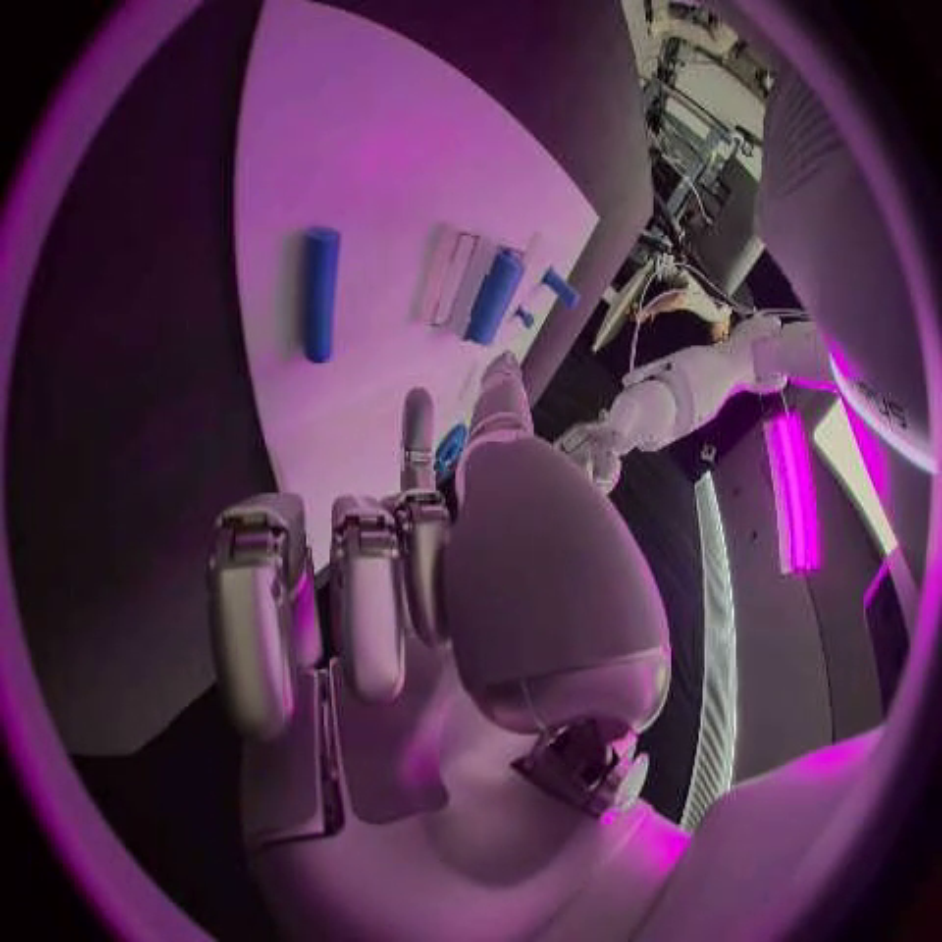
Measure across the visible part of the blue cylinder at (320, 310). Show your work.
Actual size ≈ 4.8 cm
Edges: (319, 362), (322, 228)
Size in the image = √((322 - 319)² + (362 - 228)²) = 134 px
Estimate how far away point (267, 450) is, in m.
0.134
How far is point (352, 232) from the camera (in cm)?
9.6
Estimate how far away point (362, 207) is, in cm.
9.1
